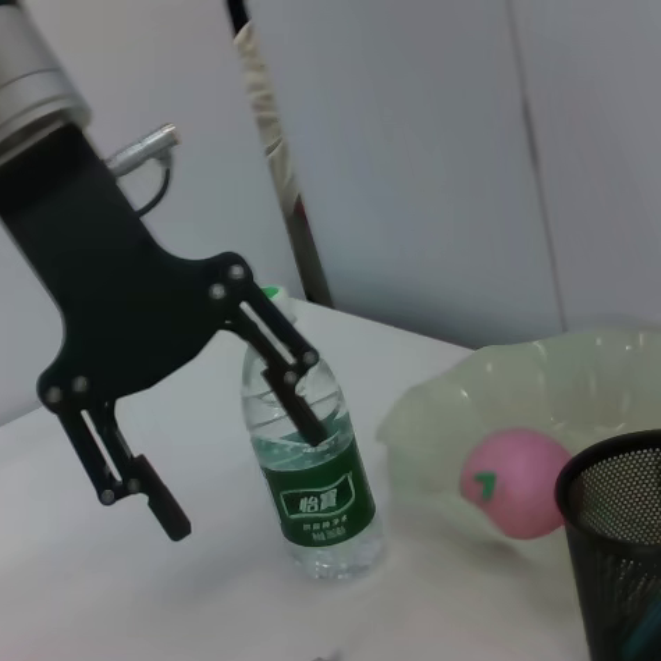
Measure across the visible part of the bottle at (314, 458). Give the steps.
Real size: about 5.6 cm
Edge pixels: (263, 474), (356, 446)
Size in pixels = sqrt((356 - 263)^2 + (474 - 446)^2) = 97 px
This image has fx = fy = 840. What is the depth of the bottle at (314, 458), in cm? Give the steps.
Depth = focal length * real size / size in pixels = 840 * 5.6 / 97 = 48.5 cm
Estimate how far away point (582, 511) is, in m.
0.368
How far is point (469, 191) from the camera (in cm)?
68.9
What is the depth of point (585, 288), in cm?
61.5
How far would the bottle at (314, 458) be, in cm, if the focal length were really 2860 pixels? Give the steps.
Depth = focal length * real size / size in pixels = 2860 * 5.6 / 97 = 165.1 cm
